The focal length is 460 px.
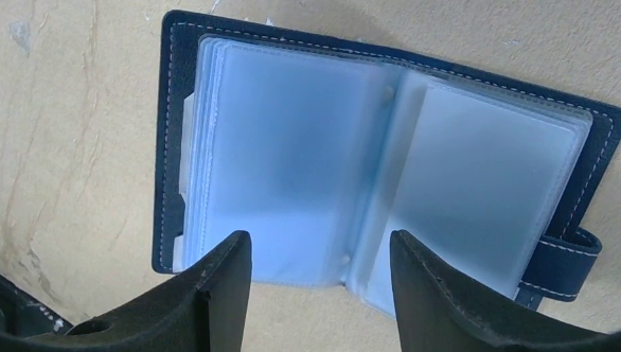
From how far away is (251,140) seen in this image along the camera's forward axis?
0.162 meters

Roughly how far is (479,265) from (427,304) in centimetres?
7.6

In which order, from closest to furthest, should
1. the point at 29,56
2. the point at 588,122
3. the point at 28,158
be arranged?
the point at 588,122
the point at 29,56
the point at 28,158

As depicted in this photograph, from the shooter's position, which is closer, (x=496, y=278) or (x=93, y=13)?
(x=496, y=278)

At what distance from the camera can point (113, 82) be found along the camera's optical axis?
231mm

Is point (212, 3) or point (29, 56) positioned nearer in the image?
point (212, 3)

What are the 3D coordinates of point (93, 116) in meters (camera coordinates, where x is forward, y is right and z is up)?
(0.244, -0.113, 0.031)

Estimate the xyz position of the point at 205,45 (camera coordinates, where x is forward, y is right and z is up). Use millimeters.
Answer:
(148, -33, 41)

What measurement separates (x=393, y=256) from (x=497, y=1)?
0.293ft

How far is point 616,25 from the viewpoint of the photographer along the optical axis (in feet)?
0.450

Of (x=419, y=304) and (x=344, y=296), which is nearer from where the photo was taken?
(x=419, y=304)

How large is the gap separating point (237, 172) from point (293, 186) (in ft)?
0.068

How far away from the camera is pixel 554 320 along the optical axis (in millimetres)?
75

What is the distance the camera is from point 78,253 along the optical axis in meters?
0.285

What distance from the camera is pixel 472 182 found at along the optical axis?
156 mm

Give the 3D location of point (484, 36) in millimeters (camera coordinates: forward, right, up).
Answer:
(154, 59, 47)

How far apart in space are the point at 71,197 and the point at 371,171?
7.50 inches

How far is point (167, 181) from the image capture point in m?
0.172

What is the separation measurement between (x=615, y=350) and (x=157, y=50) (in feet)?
0.699

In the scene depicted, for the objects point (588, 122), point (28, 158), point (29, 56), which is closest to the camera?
point (588, 122)

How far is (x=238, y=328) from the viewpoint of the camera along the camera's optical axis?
12.8 centimetres

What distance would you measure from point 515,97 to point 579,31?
2.7 cm

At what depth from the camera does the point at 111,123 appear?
24.0cm
